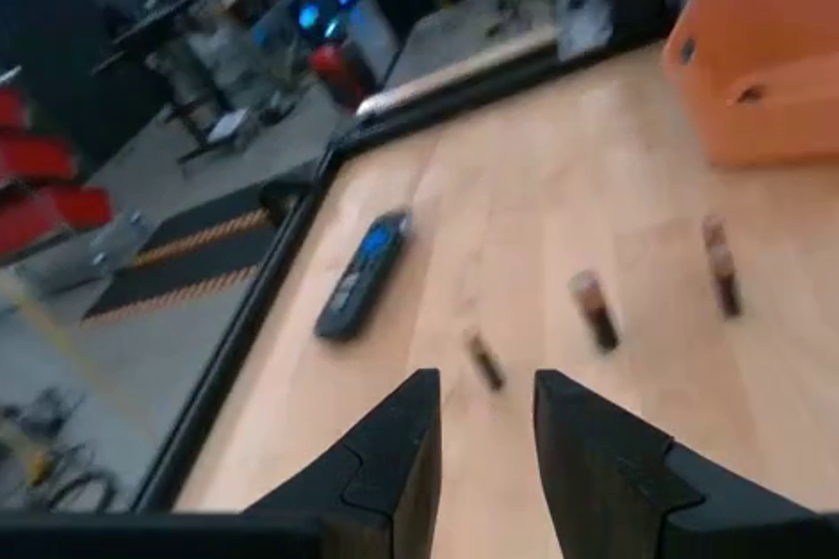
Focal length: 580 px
### Of the gripper's right or left sides in the wrist camera view, which one has the black-and-copper battery seen at (586, 283)?
right

### If the robot finishes with the black remote seen at (353, 301) and moves on to the black-and-copper battery seen at (586, 283), is its sideways motion in the image to the left or right?
right

### Suppose a depth sensor's output is colored so far things are bright and near things are dark. Which of the black remote seen at (353, 301) or the black-and-copper battery seen at (586, 283) shows up brighter?
the black remote

### As seen from the camera, a string stretched from the gripper to the black remote seen at (353, 301) would run in which direction, right or left?
left

### If a flash went off at the camera, which object would its light reach first, the black-and-copper battery seen at (586, 283) or the black remote seen at (353, 301)?
the black-and-copper battery

